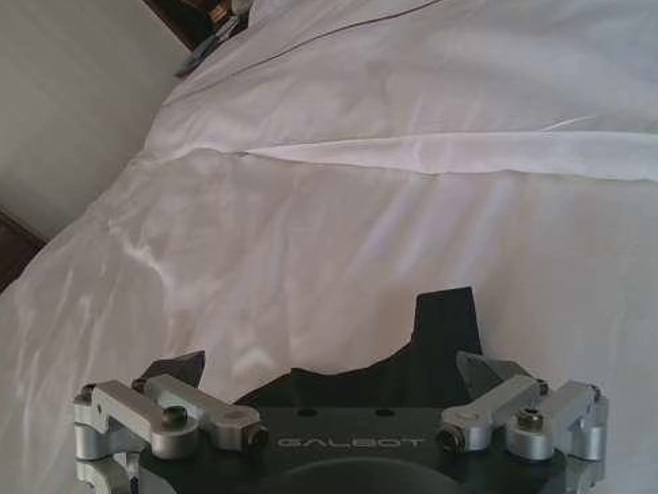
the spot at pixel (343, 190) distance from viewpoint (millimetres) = 542
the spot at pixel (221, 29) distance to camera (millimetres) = 2236
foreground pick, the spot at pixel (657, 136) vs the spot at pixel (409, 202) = spot at pixel (657, 136)
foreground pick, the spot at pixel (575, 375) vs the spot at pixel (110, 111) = spot at pixel (575, 375)
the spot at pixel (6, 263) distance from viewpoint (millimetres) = 2757
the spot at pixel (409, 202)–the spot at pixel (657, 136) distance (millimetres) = 198
